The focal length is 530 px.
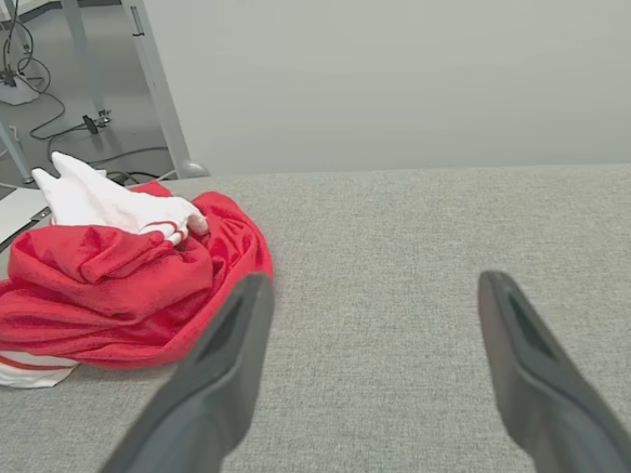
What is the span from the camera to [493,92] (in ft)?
2.04

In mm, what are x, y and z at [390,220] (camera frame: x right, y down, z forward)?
(55, -12, 384)

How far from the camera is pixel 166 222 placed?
314 millimetres

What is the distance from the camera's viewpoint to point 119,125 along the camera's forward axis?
161.7 cm

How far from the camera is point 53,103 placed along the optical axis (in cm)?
181.2

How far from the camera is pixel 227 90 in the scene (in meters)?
0.70

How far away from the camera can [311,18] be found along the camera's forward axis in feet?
2.03

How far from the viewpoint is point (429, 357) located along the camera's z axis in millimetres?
274

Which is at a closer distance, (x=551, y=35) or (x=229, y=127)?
(x=551, y=35)

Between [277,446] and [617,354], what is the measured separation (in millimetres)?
177

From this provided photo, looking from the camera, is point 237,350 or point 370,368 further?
point 370,368

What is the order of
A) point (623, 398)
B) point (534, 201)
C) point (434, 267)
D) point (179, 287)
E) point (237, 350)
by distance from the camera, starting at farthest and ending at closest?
point (534, 201) > point (434, 267) > point (179, 287) > point (623, 398) > point (237, 350)

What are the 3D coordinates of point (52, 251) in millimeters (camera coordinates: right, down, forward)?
(-130, 8, 269)

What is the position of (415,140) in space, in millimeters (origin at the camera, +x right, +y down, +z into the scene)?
(129, -125, 680)

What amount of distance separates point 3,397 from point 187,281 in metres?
0.13

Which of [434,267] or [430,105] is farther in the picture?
[430,105]

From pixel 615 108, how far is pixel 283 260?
0.48 metres

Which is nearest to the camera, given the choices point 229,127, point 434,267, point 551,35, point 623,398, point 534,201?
point 623,398

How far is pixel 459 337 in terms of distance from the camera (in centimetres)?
28.2

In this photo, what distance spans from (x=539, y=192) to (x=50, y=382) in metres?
0.36

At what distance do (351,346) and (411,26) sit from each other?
439 mm

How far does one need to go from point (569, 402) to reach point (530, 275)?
0.26 metres

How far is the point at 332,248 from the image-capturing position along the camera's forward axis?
362 millimetres
